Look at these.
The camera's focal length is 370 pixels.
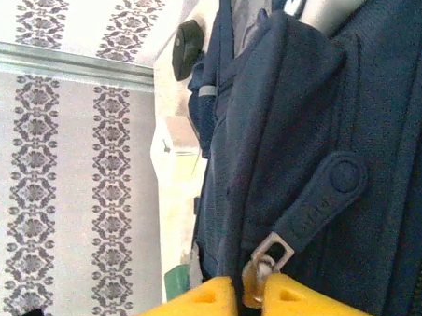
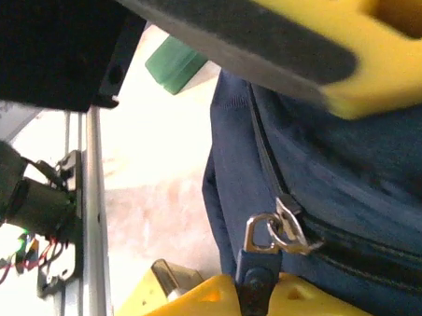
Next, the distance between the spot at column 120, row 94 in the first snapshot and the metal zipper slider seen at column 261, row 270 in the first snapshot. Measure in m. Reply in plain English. The spot at column 120, row 94 in the first snapshot and the metal zipper slider seen at column 261, row 270 in the first snapshot are 0.726 m apart.
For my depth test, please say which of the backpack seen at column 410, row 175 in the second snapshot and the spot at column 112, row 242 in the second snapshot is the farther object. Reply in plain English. Looking at the backpack seen at column 410, row 175 in the second snapshot and the spot at column 112, row 242 in the second snapshot, the one further back is the spot at column 112, row 242 in the second snapshot.
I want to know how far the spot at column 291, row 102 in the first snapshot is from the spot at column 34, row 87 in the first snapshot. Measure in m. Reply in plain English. Measured in 3D, the distance from the spot at column 291, row 102 in the first snapshot to the spot at column 34, row 87 in the first snapshot is 0.699 m.
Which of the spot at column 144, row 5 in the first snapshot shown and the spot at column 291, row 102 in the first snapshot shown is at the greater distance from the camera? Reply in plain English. Comparing how far the spot at column 144, row 5 in the first snapshot shown and the spot at column 291, row 102 in the first snapshot shown are from the camera, the farther is the spot at column 144, row 5 in the first snapshot shown.
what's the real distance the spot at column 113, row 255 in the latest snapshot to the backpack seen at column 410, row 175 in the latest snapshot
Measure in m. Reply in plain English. The direct distance between the spot at column 113, row 255 in the latest snapshot and the backpack seen at column 410, row 175 in the latest snapshot works out to 0.367 m.
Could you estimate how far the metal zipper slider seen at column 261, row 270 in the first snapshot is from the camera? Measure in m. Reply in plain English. The metal zipper slider seen at column 261, row 270 in the first snapshot is at a depth of 0.096 m.
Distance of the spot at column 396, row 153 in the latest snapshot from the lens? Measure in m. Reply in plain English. The scene depth at the spot at column 396, row 153 in the latest snapshot is 0.070 m.
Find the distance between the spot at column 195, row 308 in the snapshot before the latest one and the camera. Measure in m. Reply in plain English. The spot at column 195, row 308 in the snapshot before the latest one has a depth from the camera of 0.075 m.
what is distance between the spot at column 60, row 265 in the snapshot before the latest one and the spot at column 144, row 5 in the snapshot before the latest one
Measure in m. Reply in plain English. The spot at column 60, row 265 in the snapshot before the latest one and the spot at column 144, row 5 in the snapshot before the latest one sit about 0.459 m from each other.
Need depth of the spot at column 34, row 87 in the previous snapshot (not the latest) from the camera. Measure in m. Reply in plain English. The distance from the camera to the spot at column 34, row 87 in the previous snapshot (not the latest) is 0.704 m.
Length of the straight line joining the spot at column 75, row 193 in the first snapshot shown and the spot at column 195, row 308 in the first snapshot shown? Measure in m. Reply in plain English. Measured in 3D, the distance from the spot at column 75, row 193 in the first snapshot shown to the spot at column 195, row 308 in the first snapshot shown is 0.664 m.
